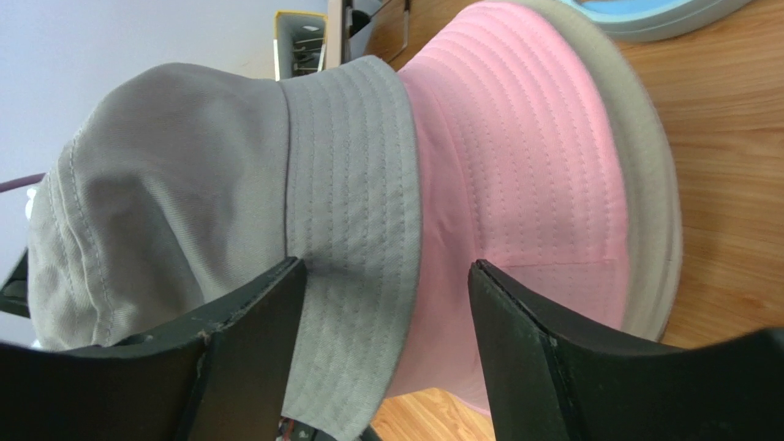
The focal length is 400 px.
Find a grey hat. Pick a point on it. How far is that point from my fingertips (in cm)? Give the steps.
Where the fingertips would meet: pixel (385, 264), depth ≈ 14.9 cm
Grey hat: pixel (227, 172), depth ≈ 14.2 cm
Forward = object depth - fingertip depth = 14.2 - 14.9 = -0.7 cm
Right of the fingertips ≈ -5.7 cm
Down from the fingertips ≈ -3.4 cm
Straight-line distance = √(forward² + right² + down²) = √((-0.7)² + (-5.7)² + (-3.4)²) = 6.7 cm
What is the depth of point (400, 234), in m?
0.131
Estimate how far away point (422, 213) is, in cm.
13.4
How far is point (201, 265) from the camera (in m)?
0.137
